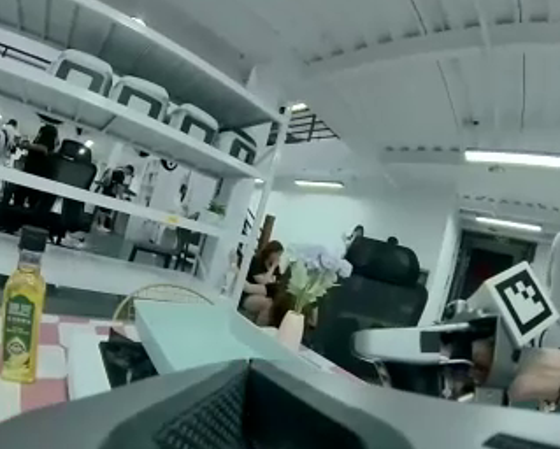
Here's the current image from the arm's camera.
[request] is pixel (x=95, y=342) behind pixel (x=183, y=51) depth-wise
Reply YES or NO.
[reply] NO
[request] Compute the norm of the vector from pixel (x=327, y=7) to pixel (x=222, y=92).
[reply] 1.22 meters
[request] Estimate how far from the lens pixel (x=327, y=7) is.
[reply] 1.80 meters
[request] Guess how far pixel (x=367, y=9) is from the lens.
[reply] 1.73 meters
